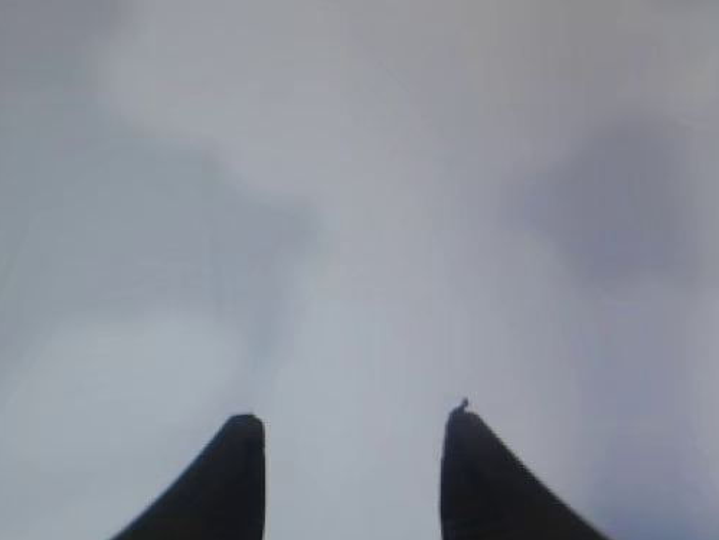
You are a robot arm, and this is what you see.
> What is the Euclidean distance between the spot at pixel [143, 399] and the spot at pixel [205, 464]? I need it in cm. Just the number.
20.1
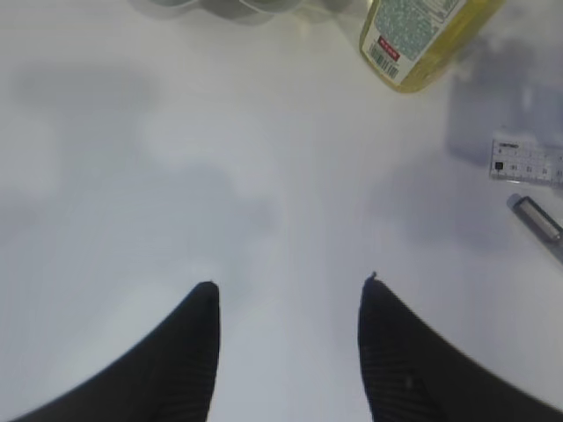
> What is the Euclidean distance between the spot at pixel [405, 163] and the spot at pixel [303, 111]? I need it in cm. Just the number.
7.9
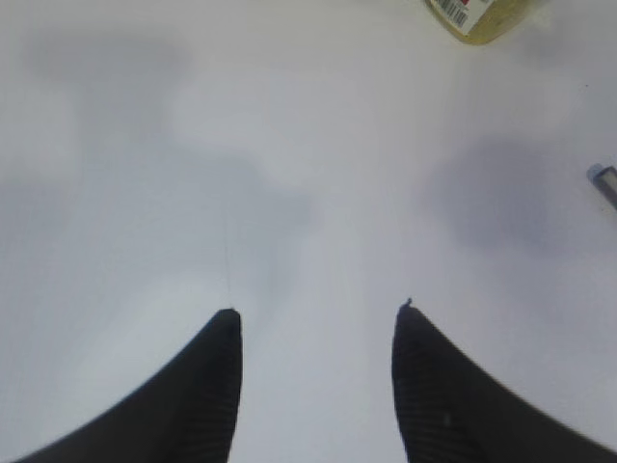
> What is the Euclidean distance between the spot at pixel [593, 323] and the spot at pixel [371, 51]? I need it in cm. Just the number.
20.5
